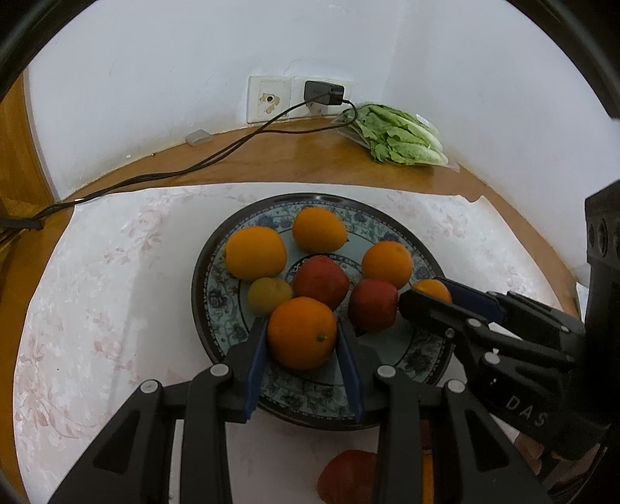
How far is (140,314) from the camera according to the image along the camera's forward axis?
4.87 inches

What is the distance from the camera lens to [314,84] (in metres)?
0.34

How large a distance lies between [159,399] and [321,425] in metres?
0.07

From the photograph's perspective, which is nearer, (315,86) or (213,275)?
(213,275)

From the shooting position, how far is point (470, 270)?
0.20 m

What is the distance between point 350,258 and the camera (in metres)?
0.18

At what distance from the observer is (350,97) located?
45.0 cm

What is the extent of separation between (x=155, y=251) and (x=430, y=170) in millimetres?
433

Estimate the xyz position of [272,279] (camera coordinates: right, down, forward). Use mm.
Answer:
(-15, 8, 130)

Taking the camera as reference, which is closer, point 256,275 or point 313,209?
point 256,275

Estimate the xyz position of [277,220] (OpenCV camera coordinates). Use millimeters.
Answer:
(-18, -35, 183)

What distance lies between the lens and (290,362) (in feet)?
0.34

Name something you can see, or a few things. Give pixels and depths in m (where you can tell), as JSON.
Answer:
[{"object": "red fruit", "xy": [345, 477]}, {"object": "pale floral cloth", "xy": [116, 271], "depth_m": 0.138}, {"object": "patterned plate", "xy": [422, 349], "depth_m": 0.129}]

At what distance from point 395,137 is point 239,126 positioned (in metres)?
0.26

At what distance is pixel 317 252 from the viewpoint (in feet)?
0.54

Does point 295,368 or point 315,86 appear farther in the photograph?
point 315,86

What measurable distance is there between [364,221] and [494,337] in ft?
0.47

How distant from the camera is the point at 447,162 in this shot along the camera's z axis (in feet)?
1.09
